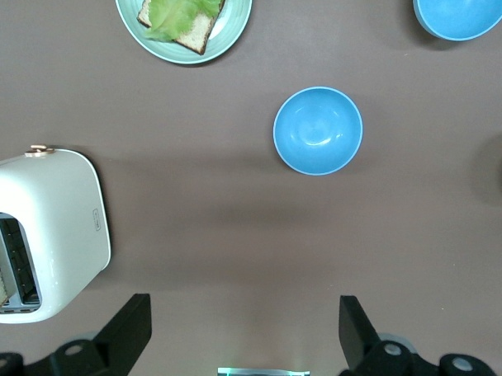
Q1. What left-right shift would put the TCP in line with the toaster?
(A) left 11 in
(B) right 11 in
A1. A

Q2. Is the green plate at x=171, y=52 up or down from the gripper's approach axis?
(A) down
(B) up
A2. B

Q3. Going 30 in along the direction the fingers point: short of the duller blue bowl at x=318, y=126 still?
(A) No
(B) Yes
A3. A

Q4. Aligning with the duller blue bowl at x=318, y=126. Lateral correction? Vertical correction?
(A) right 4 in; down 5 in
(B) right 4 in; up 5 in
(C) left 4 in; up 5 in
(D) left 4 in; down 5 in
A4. B

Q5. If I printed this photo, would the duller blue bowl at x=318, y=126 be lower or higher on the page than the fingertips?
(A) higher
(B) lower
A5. A

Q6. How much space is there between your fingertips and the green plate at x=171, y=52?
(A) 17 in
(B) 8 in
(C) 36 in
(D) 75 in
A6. A

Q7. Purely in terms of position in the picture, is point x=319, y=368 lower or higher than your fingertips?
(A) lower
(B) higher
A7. A

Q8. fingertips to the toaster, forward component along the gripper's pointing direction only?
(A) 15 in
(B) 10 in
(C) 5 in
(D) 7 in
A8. B

